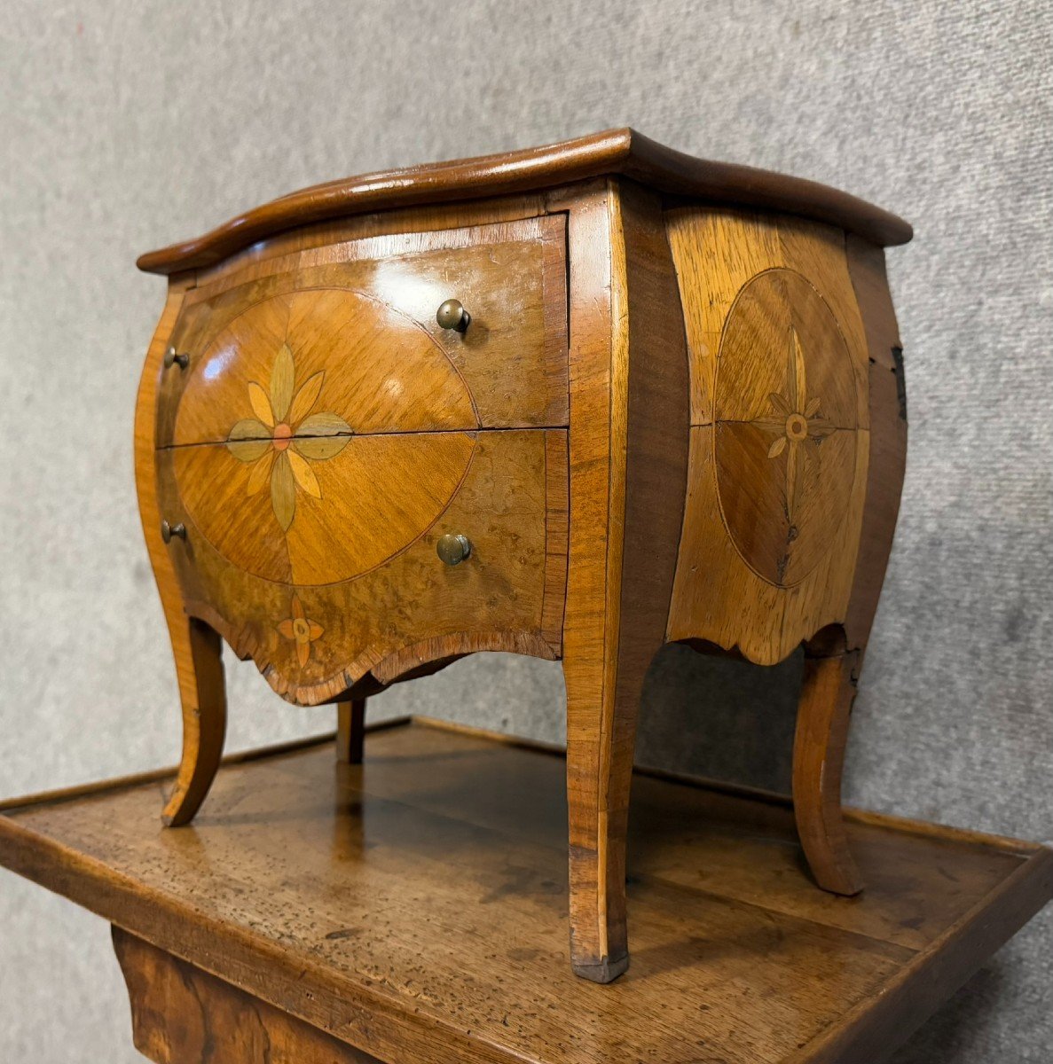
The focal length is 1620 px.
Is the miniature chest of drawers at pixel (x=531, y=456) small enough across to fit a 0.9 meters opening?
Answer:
yes
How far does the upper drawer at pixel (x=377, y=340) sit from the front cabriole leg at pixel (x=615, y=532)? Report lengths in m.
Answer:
Best guess: 0.16 meters.
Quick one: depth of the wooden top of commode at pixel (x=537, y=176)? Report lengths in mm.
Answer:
That's 743 millimeters.
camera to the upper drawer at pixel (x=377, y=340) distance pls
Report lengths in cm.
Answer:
Close to 79 centimeters.
